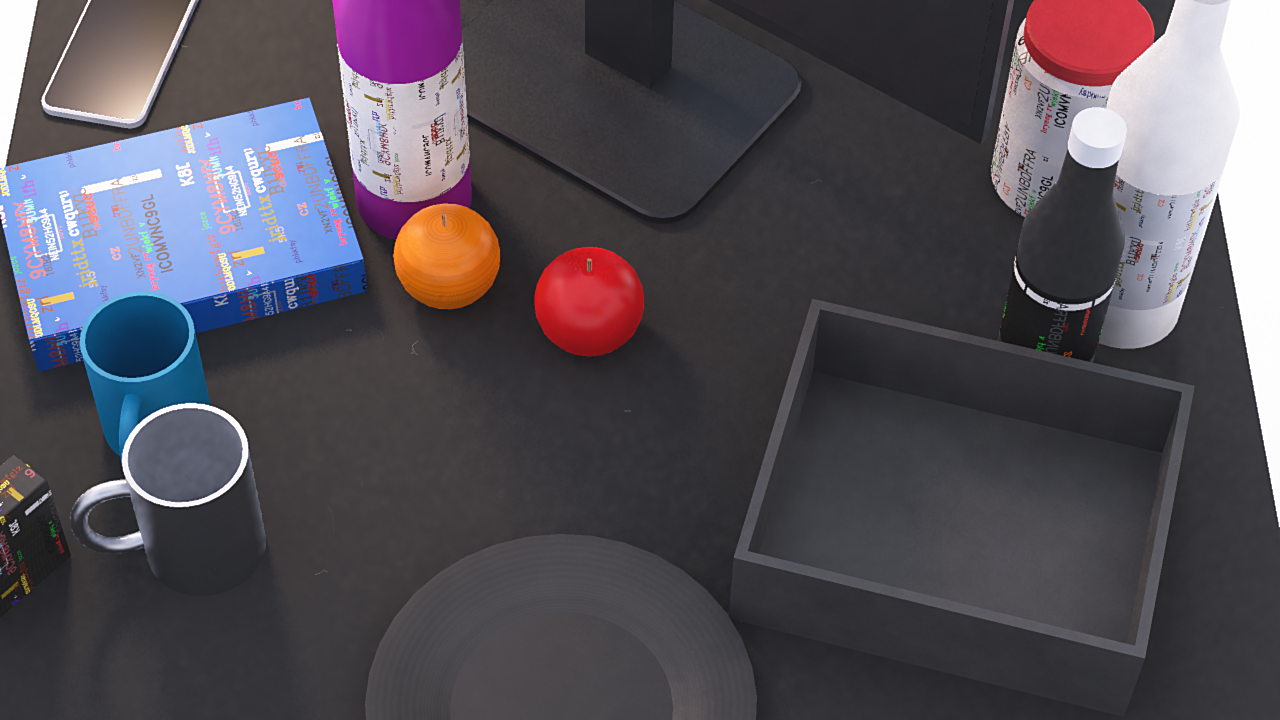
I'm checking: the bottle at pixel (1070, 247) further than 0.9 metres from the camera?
Yes.
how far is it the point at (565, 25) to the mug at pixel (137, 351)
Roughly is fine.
Approx. 0.4 metres.
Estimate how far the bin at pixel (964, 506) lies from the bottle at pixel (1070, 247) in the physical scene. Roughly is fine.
Approx. 0.2 metres.
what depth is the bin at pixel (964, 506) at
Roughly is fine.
Approx. 1.5 metres.
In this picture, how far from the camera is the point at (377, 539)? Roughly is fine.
Approx. 1.5 metres.
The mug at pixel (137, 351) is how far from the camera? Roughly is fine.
Approx. 1.5 metres.
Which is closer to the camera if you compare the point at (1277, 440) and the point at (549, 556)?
The point at (549, 556).
